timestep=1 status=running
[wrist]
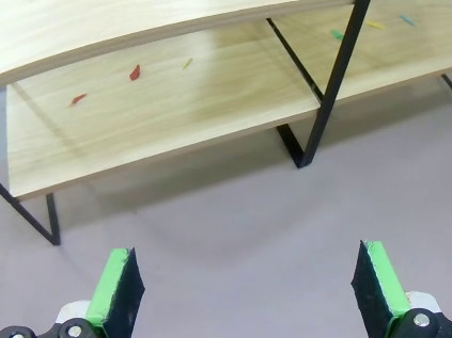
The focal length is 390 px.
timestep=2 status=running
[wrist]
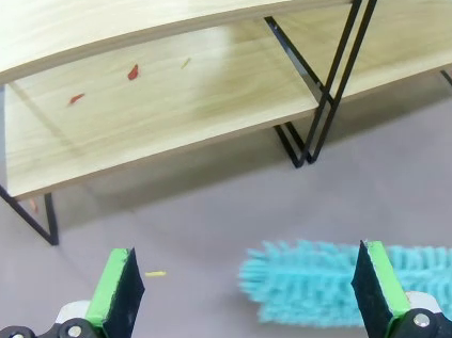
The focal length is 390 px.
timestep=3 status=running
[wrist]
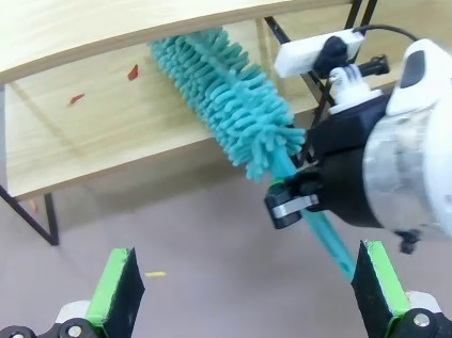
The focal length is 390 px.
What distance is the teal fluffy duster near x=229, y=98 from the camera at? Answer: approximately 39.8 cm
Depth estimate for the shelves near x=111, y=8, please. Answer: approximately 29.7 cm
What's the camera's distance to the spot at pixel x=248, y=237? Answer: approximately 56.1 cm
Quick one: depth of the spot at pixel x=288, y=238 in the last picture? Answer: approximately 56.1 cm
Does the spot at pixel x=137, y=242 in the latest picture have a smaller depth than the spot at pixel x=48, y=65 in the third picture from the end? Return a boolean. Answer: false
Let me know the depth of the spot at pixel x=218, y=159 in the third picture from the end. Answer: approximately 62.0 cm
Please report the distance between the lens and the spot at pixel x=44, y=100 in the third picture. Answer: approximately 47.1 cm
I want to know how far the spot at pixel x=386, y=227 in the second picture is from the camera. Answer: approximately 56.9 cm
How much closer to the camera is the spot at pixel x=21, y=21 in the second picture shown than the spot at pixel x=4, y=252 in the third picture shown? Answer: 24.0 cm
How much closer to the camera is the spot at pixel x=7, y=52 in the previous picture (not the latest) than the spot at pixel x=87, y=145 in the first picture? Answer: 16.7 cm
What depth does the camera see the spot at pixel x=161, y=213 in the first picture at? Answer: approximately 57.4 cm
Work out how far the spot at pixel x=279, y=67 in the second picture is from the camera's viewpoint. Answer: approximately 50.6 cm
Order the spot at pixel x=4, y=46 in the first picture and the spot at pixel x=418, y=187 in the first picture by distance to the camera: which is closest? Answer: the spot at pixel x=4, y=46 in the first picture
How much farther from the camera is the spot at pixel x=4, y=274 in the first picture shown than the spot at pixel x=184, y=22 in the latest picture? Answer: 22.1 cm
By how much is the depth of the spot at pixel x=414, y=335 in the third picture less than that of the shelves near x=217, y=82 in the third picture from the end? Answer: 40.8 cm
